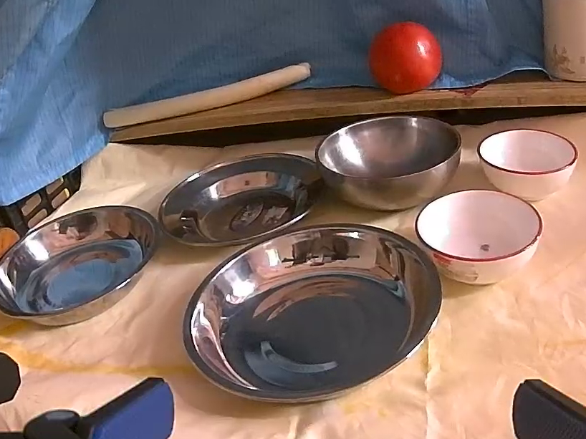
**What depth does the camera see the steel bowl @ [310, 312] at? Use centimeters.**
36.5 cm

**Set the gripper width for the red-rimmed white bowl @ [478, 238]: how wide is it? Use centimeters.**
8.8 cm

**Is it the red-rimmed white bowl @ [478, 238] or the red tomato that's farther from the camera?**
The red tomato

